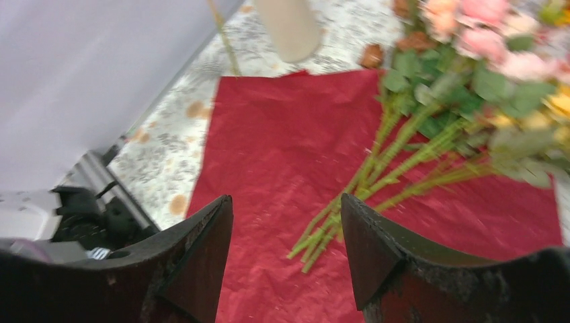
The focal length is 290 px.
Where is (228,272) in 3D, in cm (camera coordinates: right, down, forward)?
(-9.2, 16.8, 45.1)

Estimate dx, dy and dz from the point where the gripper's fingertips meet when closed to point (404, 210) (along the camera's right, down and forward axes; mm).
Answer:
(159, 43, 242)

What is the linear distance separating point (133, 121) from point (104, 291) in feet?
2.61

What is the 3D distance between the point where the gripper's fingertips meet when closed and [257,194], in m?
0.34

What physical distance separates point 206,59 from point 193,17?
6.31 inches

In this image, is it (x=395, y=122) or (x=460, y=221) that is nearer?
(x=460, y=221)

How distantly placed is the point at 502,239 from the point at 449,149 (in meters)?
0.12

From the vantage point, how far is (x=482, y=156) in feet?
1.23

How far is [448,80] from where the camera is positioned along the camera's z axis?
37.3 cm

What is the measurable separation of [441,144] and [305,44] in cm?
31.2

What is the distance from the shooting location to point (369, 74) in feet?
1.62

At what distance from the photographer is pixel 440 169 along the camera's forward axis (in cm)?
38.3

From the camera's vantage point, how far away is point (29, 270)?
0.04 m

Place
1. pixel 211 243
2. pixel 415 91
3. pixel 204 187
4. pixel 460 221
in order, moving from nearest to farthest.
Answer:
1. pixel 211 243
2. pixel 460 221
3. pixel 415 91
4. pixel 204 187

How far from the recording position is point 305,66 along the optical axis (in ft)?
1.89

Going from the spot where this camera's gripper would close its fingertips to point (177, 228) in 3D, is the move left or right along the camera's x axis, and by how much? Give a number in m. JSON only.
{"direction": "left", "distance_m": 0.037}

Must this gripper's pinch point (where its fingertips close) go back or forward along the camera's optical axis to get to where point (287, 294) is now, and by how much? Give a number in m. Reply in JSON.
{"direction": "forward", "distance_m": 0.256}

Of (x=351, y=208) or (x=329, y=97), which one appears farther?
(x=329, y=97)

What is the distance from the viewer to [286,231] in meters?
0.45

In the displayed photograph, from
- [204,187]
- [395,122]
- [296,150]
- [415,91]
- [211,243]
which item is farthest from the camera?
[204,187]

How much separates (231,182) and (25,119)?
0.49 m

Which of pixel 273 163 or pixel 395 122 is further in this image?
pixel 273 163

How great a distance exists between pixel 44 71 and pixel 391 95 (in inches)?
27.36

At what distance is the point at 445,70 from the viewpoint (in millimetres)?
390

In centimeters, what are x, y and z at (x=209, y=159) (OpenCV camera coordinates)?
(-14.9, -1.0, 55.4)

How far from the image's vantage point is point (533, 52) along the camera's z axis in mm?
364

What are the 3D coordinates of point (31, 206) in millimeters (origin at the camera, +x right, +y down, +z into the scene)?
(-366, 59, 410)
